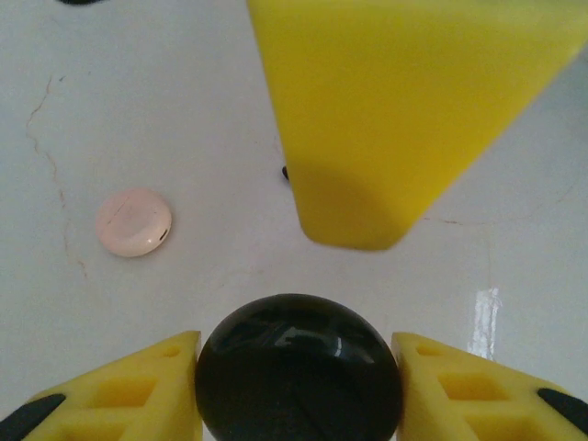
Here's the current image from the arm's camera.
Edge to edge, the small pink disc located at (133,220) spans 48 mm.
